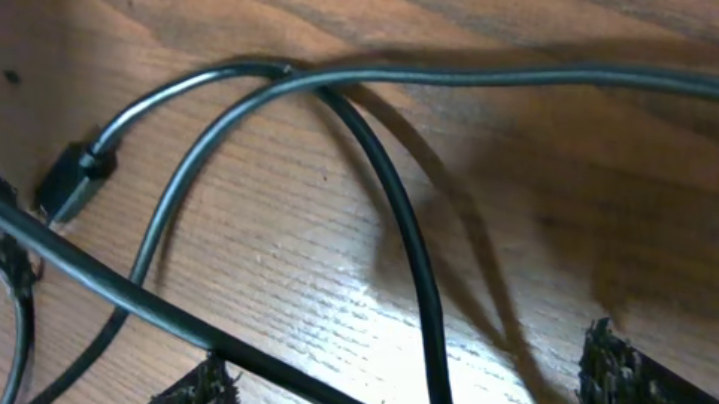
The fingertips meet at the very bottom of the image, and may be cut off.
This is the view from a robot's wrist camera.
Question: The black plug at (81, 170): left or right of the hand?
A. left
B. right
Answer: A.

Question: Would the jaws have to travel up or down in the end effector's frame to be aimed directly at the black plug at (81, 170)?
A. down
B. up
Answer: B.

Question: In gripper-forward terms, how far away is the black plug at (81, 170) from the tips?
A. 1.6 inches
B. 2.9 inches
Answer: B.

